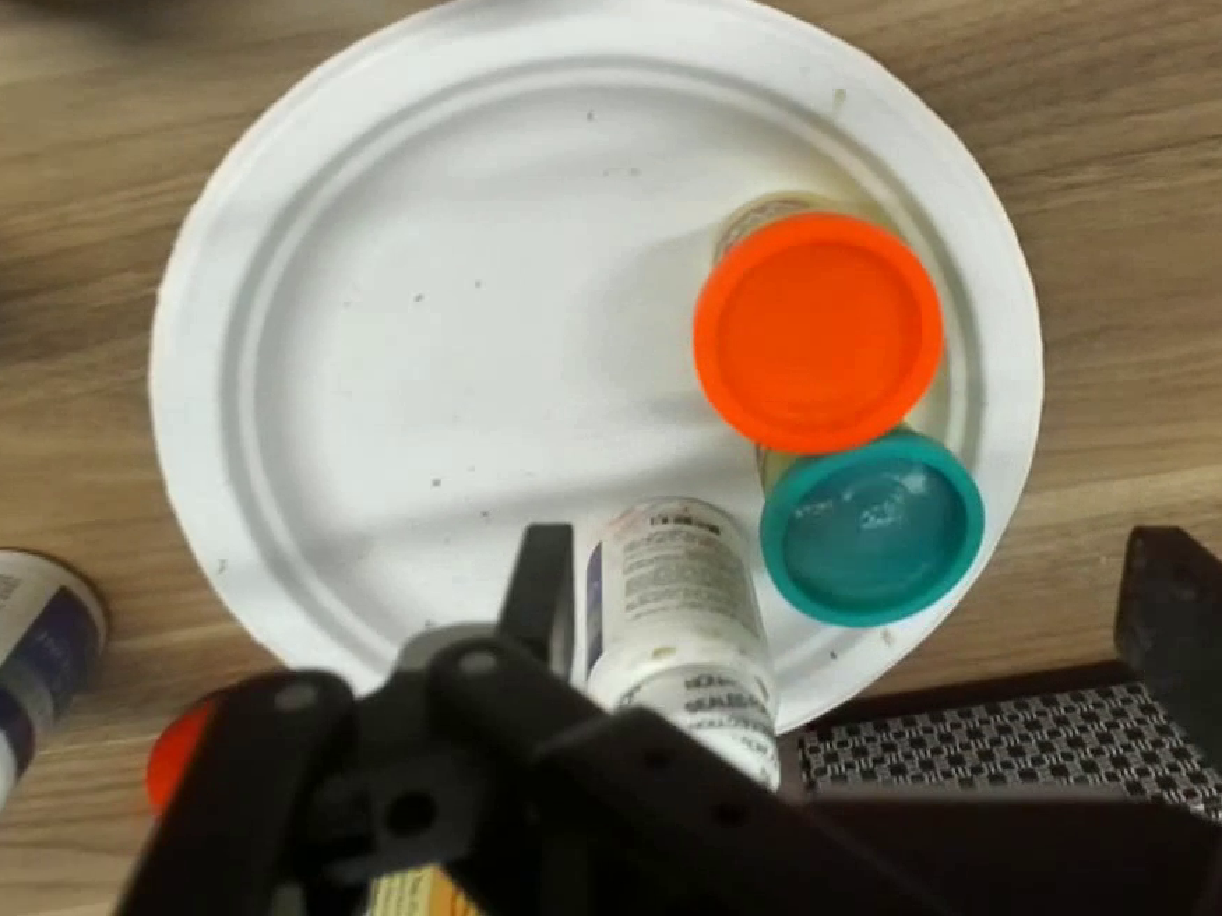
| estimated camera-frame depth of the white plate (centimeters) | 26.0 |
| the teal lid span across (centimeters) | 5.0 |
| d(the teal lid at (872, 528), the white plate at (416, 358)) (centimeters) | 12.0 |
